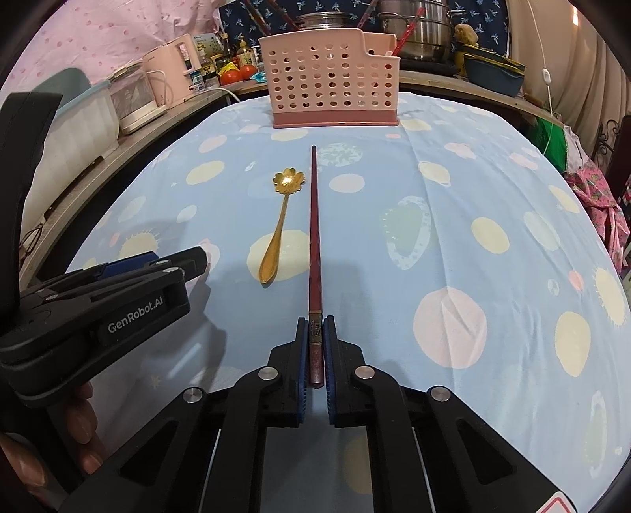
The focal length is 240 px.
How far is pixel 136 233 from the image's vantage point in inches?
8.02

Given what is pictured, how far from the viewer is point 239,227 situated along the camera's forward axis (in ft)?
0.60

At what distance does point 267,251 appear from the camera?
0.16m

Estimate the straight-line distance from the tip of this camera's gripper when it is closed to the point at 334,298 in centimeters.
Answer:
2.1

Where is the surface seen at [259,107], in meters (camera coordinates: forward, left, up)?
(0.408, 0.116, 0.316)

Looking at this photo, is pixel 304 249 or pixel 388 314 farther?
pixel 304 249

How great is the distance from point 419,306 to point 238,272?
0.374 feet

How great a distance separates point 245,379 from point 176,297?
4.5 cm

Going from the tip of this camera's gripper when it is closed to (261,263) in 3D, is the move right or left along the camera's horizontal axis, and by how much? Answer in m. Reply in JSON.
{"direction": "left", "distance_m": 0.038}

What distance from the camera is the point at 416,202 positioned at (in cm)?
18.0

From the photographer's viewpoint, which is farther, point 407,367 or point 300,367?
point 407,367

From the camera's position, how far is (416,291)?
0.13m

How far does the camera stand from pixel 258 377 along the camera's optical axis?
7.4 cm

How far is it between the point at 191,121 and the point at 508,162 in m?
0.64

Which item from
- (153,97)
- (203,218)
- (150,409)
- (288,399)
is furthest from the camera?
(153,97)

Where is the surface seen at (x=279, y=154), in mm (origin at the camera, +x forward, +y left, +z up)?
(252, 42, 125)

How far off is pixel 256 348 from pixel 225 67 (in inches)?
46.53

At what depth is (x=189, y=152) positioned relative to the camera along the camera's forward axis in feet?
1.00

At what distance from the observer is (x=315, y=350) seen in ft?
0.37

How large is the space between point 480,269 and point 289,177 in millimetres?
166

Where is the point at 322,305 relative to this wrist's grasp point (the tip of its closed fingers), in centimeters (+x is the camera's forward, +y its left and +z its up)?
(0.6, -0.2, 1.4)

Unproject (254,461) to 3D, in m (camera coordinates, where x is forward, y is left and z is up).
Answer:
(0.042, 0.015, -0.046)

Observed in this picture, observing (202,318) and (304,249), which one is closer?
(202,318)

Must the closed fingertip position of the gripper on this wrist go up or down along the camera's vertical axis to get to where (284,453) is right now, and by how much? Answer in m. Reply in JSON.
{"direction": "down", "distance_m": 0.050}

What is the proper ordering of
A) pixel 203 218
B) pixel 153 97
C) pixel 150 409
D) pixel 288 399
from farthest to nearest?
pixel 153 97
pixel 203 218
pixel 150 409
pixel 288 399

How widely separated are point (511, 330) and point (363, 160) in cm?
19.7

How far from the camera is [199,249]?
146 mm
